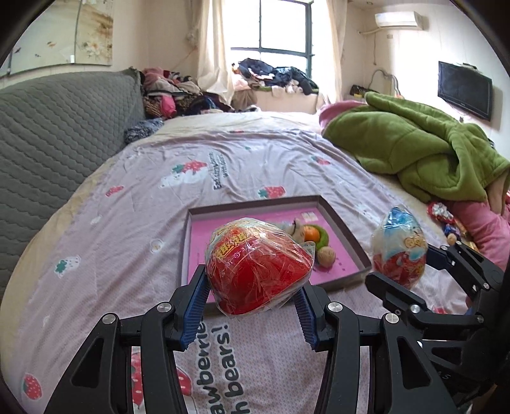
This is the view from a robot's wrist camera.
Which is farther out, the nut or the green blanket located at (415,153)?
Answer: That would be the green blanket.
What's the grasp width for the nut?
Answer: Around 3.2 cm across.
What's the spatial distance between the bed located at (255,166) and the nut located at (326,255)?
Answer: I get 40.6 cm.
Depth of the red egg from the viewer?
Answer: About 8.4 cm from the camera.
